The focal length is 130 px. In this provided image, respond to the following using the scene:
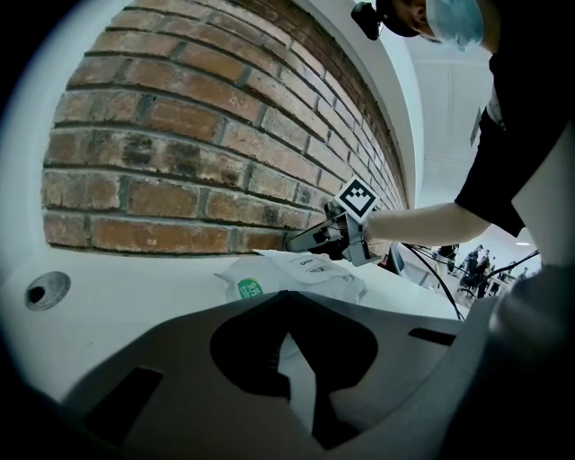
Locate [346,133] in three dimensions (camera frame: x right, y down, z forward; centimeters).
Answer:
(18.3, -30.4, 36.0)

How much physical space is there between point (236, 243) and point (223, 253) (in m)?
0.031

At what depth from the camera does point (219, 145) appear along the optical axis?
0.581 ft

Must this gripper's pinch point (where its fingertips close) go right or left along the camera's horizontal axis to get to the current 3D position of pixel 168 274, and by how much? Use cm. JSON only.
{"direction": "left", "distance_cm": 17.2}

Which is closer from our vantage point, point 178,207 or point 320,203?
point 178,207

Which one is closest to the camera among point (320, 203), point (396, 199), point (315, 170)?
point (315, 170)

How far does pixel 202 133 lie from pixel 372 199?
296mm

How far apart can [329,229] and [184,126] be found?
0.285 meters

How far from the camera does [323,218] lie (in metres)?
0.404

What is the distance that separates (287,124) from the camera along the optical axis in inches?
9.24

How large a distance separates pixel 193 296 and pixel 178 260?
0.083 metres

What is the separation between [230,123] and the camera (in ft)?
0.572

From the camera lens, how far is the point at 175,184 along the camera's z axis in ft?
0.512

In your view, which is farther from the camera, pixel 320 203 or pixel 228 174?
pixel 320 203

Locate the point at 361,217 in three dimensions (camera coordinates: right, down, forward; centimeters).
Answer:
(12.4, -1.9, 21.4)

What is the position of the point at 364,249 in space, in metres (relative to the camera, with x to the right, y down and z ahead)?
(0.144, 0.039, 0.237)

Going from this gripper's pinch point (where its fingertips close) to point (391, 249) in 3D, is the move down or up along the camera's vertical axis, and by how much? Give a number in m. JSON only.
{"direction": "down", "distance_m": 0.083}

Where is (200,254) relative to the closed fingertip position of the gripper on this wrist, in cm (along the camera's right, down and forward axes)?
(-15.9, -0.9, 9.8)

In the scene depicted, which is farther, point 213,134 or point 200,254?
point 200,254

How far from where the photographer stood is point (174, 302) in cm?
11.2

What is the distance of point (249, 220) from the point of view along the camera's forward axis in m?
0.251

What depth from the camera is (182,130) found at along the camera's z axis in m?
0.137

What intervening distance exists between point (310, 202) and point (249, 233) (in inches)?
6.91

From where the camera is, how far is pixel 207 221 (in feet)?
0.661

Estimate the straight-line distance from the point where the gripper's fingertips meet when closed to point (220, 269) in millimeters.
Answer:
153

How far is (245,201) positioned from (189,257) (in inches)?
5.43

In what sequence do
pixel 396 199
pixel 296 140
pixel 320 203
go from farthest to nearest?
pixel 396 199 → pixel 320 203 → pixel 296 140
